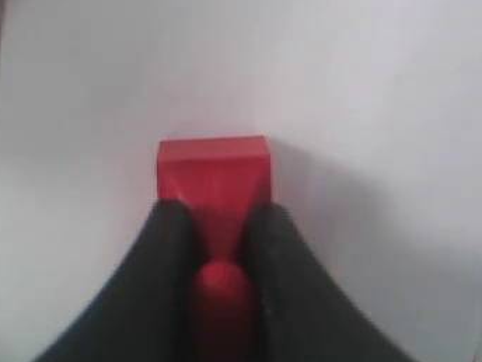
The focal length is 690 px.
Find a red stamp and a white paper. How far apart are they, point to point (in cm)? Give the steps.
Red stamp: pixel (213, 177), depth ≈ 11.9 cm
White paper: pixel (327, 6), depth ≈ 12.7 cm
Difference across the image ≈ 3.7 cm
Depth difference = 12.7 - 11.9 = 0.8 cm
Straight-line distance = √(difference across the image² + depth difference²) = √(3.7² + 0.8²) = 3.8 cm
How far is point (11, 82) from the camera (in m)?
0.129
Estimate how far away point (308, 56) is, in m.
0.128
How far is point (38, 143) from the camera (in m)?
0.131
